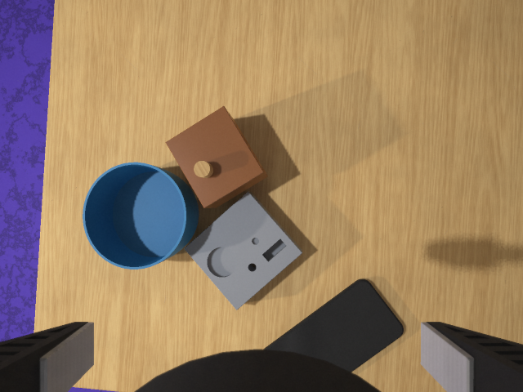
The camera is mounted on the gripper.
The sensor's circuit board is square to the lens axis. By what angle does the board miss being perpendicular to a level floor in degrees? 85
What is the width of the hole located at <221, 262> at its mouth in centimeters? 3
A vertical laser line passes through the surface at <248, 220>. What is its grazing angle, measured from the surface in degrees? 90
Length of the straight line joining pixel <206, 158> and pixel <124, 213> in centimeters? 13
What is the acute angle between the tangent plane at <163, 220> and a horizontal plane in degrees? 0
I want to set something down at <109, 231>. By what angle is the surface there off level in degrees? 85
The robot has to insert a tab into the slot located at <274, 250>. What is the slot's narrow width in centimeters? 1
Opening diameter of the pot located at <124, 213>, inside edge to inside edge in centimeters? 10
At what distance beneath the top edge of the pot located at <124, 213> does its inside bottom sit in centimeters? 5
